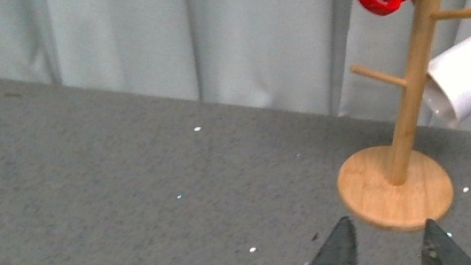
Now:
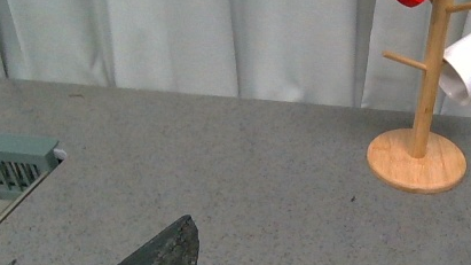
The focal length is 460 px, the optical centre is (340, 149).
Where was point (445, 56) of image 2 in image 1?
[429, 70]
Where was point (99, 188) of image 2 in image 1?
[15, 217]
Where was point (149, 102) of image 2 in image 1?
[95, 105]
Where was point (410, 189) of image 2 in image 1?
[384, 226]
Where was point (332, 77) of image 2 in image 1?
[305, 81]
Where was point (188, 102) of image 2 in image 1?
[140, 106]
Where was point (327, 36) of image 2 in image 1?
[297, 34]
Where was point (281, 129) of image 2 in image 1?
[242, 142]
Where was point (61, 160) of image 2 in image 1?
out of view
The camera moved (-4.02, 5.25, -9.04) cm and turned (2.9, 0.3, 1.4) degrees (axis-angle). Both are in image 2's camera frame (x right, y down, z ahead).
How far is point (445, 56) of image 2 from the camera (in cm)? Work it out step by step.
In image 1: (429, 70)
Lens distortion: small
Without the rotation = (429, 70) rotated by (-2.9, -0.3, -1.4) degrees = (424, 92)
Shift in y = 92 - 56 = 36 px
Pixels from centre = 92 - 149 = -57 px
Depth = (focal length · move down - pixels from centre · move ahead) / shift = (460 · 5.25 - (-57) · (-9.04)) / 36 = (2415 - 515.28) / 36 = 1899.72 / 36 = 52.8 cm
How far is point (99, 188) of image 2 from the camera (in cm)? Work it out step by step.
In image 1: (15, 217)
Lens distortion: too large to triangulate
Estimated depth ≈ 53.5 cm
